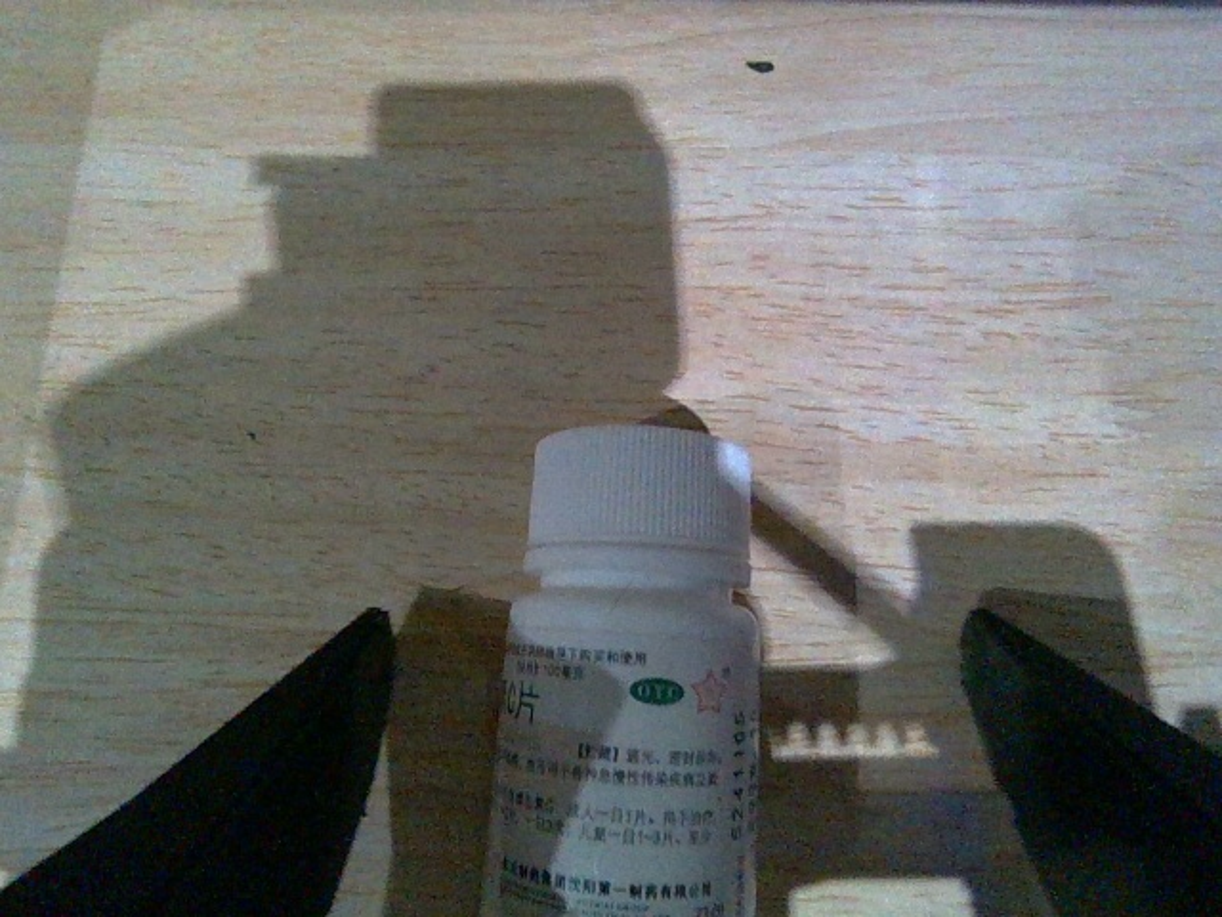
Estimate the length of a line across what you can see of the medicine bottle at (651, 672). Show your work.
Actual span: about 2.8 cm
Opposite edges: (505, 668), (759, 676)
Span in pixels = sqrt((759 - 505)^2 + (676 - 668)^2) = 254 px
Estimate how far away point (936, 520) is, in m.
0.103
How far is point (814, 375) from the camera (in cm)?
10.7
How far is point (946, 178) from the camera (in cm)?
11.3
